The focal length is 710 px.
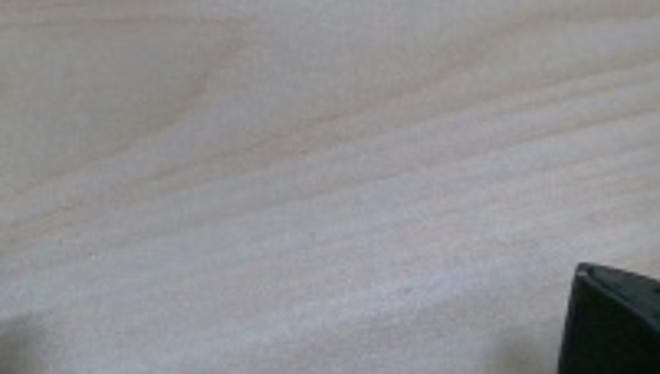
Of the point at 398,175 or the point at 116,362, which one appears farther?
the point at 398,175

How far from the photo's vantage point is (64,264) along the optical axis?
10.4 cm

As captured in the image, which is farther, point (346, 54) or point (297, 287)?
point (346, 54)

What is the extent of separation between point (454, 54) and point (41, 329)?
3.33 inches

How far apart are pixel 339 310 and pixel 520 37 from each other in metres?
0.06

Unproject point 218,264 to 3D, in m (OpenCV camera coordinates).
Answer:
(-0.017, 0.012, 0.108)

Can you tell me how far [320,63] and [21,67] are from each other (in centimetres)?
5.2

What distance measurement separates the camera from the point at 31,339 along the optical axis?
9.8 cm

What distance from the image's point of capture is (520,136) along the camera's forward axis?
0.13 meters

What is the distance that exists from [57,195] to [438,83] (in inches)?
2.65

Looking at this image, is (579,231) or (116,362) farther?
(579,231)

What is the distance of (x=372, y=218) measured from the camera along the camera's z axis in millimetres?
116

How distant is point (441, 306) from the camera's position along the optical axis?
0.11 metres

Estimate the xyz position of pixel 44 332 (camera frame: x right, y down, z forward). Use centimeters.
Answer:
(-4.2, 2.1, 9.8)

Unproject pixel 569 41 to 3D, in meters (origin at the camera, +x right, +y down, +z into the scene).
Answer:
(0.041, -0.025, 0.138)

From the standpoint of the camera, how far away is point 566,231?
12.0 cm

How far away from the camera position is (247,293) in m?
0.11

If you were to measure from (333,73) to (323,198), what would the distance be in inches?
0.95

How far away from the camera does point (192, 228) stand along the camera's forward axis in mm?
110

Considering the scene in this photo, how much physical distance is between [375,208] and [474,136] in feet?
0.07

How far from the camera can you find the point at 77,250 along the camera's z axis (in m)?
0.10
